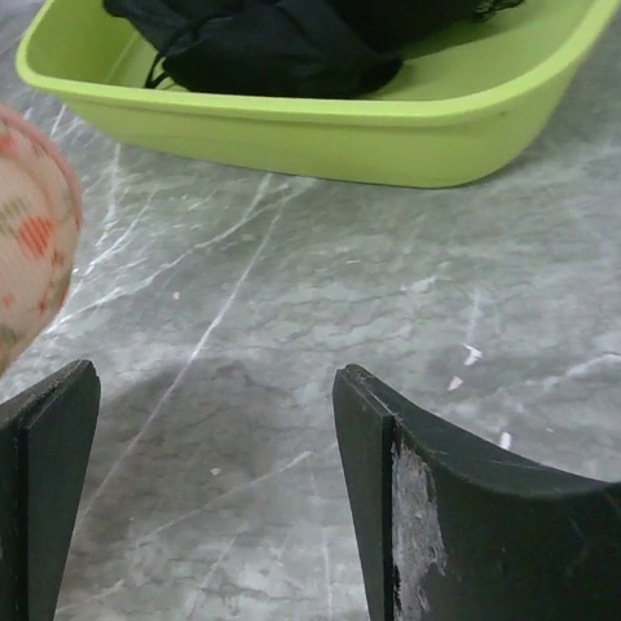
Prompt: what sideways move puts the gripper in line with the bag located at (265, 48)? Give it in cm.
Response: 2.0cm to the right

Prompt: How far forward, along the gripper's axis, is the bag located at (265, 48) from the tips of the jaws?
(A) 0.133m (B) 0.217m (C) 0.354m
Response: B

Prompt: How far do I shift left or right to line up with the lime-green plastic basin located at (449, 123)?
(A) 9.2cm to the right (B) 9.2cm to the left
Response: A

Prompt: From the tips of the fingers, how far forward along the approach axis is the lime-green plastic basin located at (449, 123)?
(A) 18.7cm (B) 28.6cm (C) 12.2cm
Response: C

